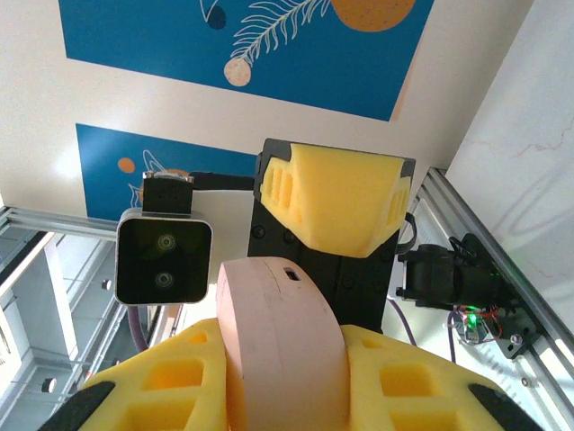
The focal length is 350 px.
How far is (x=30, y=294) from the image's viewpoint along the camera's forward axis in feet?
11.826

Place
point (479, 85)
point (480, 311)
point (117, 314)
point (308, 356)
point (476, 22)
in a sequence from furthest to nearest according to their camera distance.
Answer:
point (117, 314) > point (479, 85) > point (476, 22) > point (480, 311) > point (308, 356)

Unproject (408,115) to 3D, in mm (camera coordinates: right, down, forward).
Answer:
(238, -197, 693)

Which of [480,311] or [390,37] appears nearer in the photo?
[480,311]

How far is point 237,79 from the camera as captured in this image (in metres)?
0.652

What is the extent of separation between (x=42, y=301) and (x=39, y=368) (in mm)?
908

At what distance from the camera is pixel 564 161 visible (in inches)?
17.27

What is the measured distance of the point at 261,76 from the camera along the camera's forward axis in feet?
2.129

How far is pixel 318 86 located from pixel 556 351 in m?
0.536

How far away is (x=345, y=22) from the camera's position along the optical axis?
0.598 metres

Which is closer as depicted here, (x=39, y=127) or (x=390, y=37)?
(x=390, y=37)

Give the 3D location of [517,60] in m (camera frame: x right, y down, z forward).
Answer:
(0.360, -0.242, 0.547)

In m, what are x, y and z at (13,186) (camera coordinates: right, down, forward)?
(-0.611, -0.064, 0.776)

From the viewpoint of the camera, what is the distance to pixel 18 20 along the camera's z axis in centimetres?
59.9

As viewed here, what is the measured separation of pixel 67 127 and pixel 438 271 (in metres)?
0.730

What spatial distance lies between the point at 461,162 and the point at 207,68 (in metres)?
0.500

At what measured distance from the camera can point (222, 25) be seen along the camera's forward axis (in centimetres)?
60.2

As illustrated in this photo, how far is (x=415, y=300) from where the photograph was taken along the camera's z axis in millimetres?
475

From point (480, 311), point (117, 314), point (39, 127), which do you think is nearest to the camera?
point (480, 311)

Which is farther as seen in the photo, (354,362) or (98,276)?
(98,276)

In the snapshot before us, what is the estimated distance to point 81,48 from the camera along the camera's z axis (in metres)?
0.622

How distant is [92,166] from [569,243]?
32.92 inches

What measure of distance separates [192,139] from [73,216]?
365 mm
